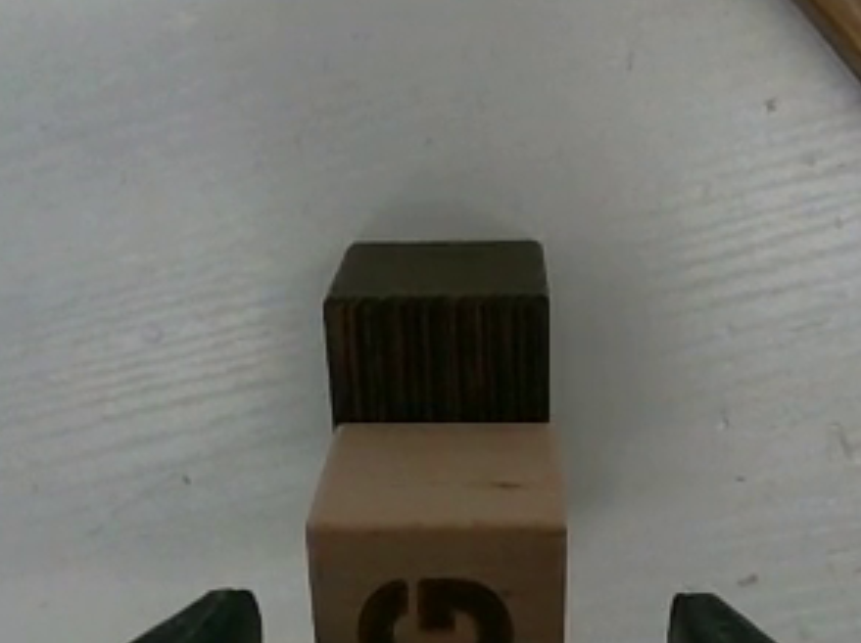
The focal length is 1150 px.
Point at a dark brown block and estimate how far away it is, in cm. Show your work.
Position in the image: (433, 324)
Opposite edges: (327, 334), (548, 331)
Span in the image = √((548 - 327)² + (334 - 331)²) = 221 px
True span ≈ 2.9 cm
Depth = focal length · true span / span in the image = 1150 · 2.9 / 221 = 15.1 cm
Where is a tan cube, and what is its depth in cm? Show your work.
Position in the image: (442, 518)
Opposite edges: (312, 575), (565, 575)
Span in the image = 565 - 312 = 253 px
True span ≈ 2.9 cm
Depth = focal length · true span / span in the image = 1150 · 2.9 / 253 = 13.2 cm
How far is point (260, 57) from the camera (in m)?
0.16
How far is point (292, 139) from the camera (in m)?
0.17
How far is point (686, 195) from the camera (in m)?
0.17
